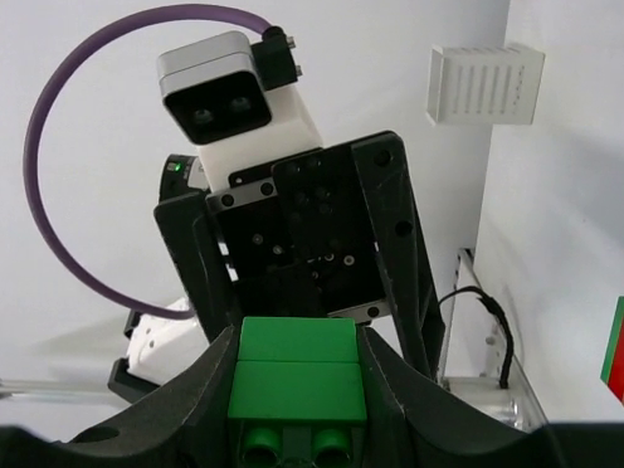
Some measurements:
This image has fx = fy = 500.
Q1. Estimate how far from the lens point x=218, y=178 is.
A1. 24.4 cm

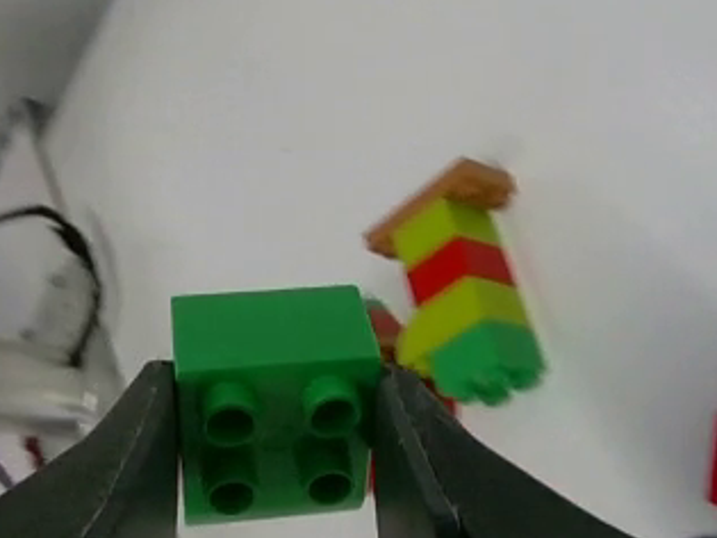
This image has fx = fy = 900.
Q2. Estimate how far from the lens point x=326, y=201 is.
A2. 47.9 cm

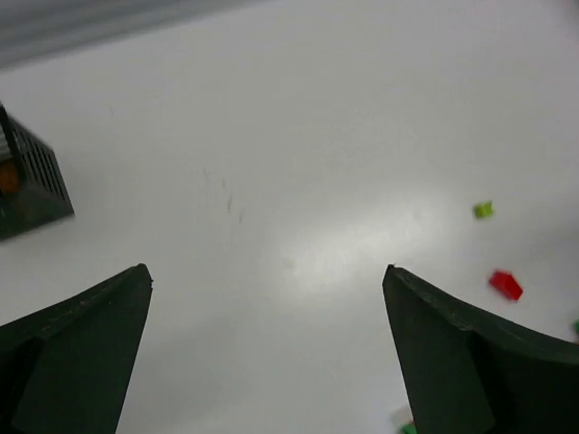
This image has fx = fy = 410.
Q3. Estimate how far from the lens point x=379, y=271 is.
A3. 43.2 cm

